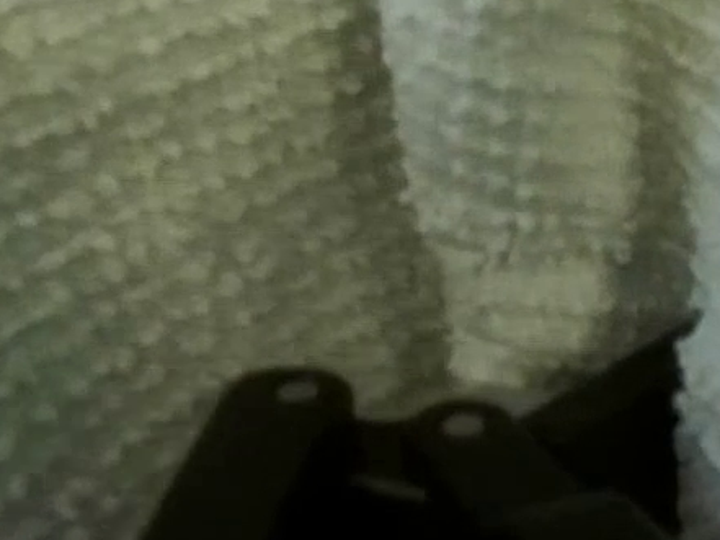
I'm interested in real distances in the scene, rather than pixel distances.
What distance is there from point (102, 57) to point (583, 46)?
2.08 inches

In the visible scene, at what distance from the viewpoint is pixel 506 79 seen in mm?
133

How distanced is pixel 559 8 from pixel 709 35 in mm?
18

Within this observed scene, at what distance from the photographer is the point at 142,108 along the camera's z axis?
0.436 ft

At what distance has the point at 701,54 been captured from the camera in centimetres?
13.3

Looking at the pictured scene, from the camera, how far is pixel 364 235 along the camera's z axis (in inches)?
5.70

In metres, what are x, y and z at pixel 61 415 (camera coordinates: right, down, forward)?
(-0.030, 0.015, 0.131)

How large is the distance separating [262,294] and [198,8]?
33mm

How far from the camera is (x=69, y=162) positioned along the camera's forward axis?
131mm

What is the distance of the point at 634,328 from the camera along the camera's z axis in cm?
14.1

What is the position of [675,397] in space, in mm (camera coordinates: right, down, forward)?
(36, 15, 134)

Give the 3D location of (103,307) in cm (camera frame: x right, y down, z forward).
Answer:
(-2.7, 0.4, 13.3)

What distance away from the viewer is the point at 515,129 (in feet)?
0.446

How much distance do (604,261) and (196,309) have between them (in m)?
0.047

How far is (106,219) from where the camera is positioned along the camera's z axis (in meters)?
0.133

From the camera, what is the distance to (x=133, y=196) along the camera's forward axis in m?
0.134

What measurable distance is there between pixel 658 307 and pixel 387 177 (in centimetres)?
3.6
